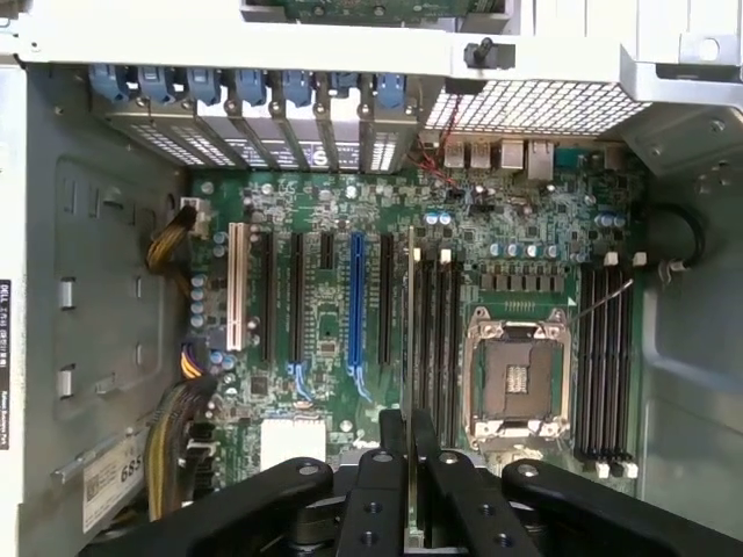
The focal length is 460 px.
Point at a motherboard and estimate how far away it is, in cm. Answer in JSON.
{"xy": [354, 296], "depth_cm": 31.2}
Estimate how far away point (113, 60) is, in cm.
16.4
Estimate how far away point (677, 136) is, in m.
0.23
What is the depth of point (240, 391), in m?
0.32
